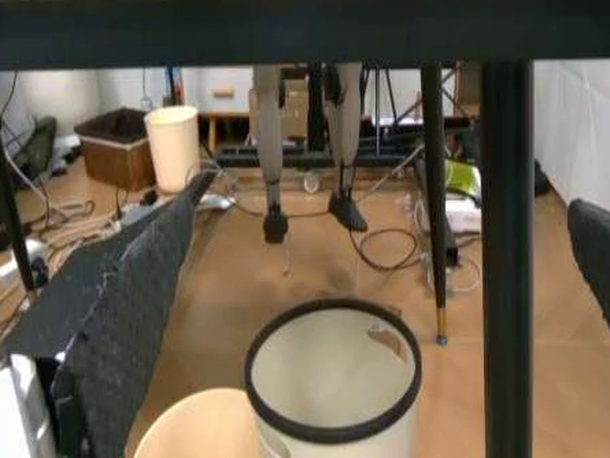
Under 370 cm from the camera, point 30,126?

yes

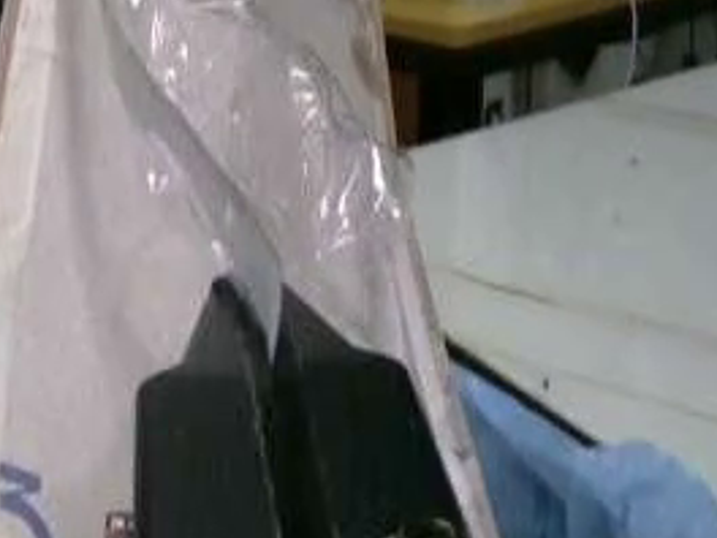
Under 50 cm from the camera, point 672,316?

no

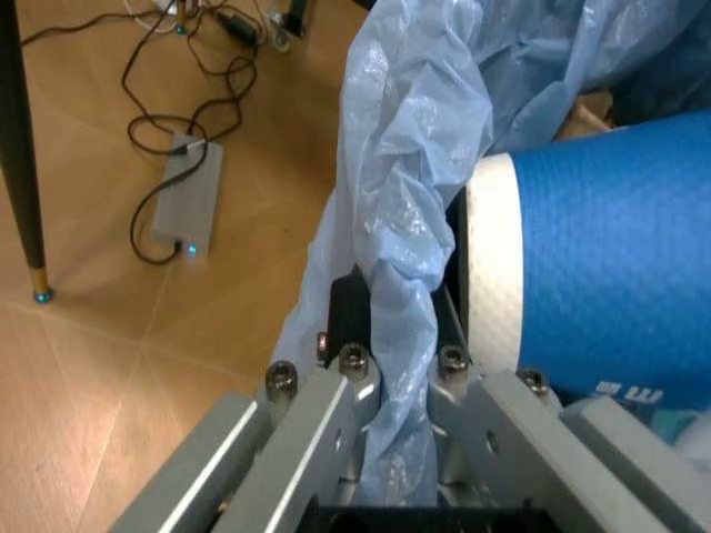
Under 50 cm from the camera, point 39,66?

no

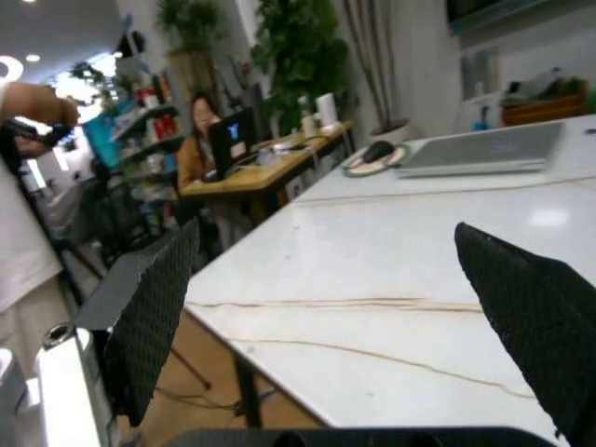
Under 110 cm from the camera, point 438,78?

no

